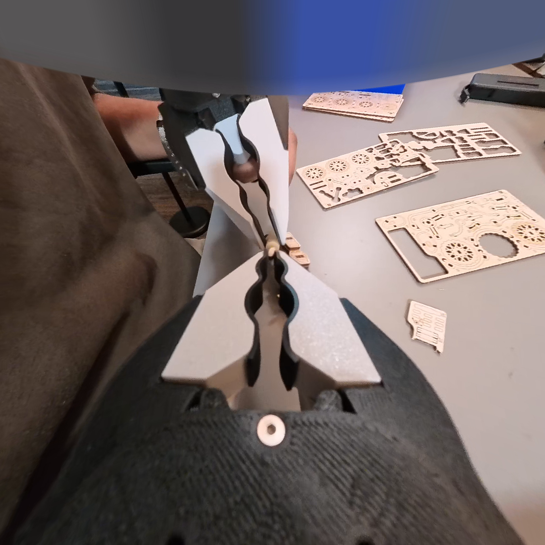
Depth comparison of the point at 331,176 and the point at 48,461: the farther is the point at 331,176.
In camera coordinates, the point at 336,384 has a depth of 63mm.
A string stretched from the point at 48,461 to the point at 404,309 would measure 274mm.
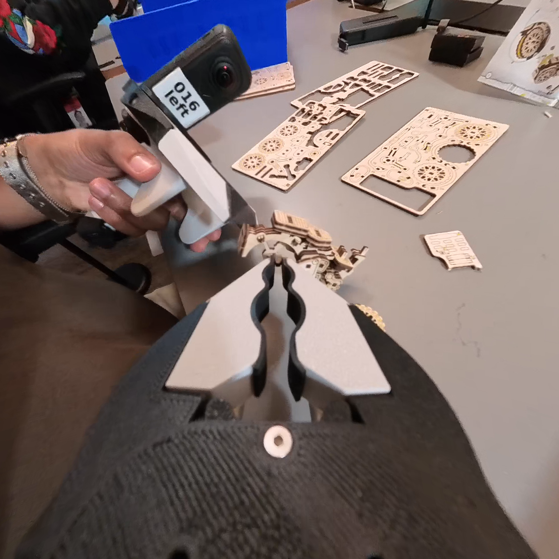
Depth comparison of the point at 255,444 and the point at 40,509: the farther is the point at 40,509.
In camera coordinates, the point at 212,130 has a depth of 352mm.
A string stretched from the point at 403,68 to the point at 40,509 would measure 562mm.
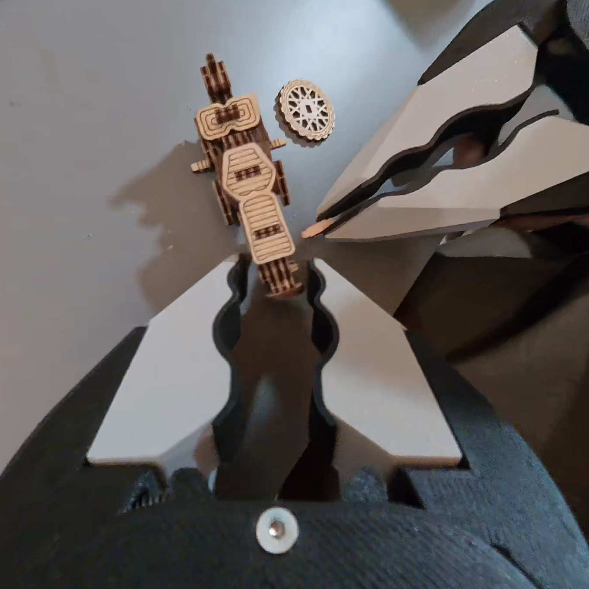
Depth comparison of the point at 155,158 and the point at 156,462: the farther is the point at 155,158.
In camera coordinates, the point at 83,188 has a depth of 128mm.
A string stretched from the point at 350,413 to the point at 155,158 would measure 128mm.
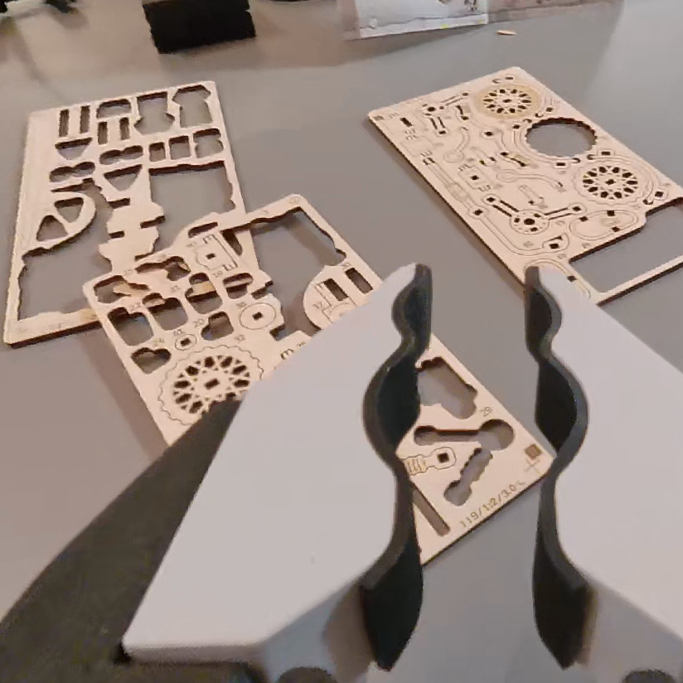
Depth comparison of the point at 170,655 and the point at 187,75: the farther is the point at 187,75.
In camera coordinates, the point at 288,270 has a depth of 273mm.
A string stretched from the point at 145,293 to the point at 288,270 would measure 51mm.
